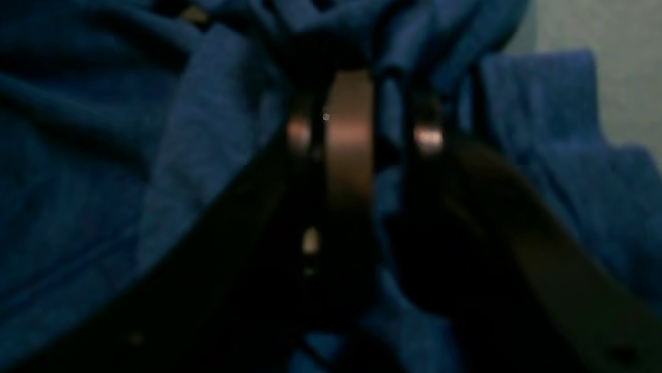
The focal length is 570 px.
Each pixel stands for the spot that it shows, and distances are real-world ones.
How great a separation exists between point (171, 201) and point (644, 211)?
9.6 cm

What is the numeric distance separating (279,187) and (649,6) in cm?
9.7

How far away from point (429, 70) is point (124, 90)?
0.283 feet

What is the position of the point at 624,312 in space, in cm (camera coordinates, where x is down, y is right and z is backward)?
(1.4, 3.2, -6.1)

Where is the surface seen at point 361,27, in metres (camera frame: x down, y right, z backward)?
(-0.031, 0.006, -0.108)

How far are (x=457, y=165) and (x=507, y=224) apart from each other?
0.059 feet

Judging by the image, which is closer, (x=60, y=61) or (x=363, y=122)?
(x=363, y=122)

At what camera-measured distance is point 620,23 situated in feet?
0.404

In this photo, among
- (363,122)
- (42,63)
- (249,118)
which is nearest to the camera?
(363,122)

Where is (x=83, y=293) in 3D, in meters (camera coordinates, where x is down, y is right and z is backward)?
(0.025, -0.058, -0.141)

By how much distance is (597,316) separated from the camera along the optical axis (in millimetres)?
60

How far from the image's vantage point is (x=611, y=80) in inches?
4.75

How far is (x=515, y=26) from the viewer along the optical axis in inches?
4.88

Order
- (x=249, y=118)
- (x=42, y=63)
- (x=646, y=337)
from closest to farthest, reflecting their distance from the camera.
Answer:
(x=646, y=337), (x=249, y=118), (x=42, y=63)

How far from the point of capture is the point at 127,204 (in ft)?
0.472

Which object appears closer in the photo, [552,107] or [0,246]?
[552,107]

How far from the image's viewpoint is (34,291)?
0.147 meters

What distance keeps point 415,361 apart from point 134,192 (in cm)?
8.3

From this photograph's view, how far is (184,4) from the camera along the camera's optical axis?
15.5 cm

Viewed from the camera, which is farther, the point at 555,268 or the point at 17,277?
the point at 17,277

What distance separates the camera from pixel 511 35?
0.125 m

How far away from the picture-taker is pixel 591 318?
60mm

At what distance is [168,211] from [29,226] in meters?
0.049
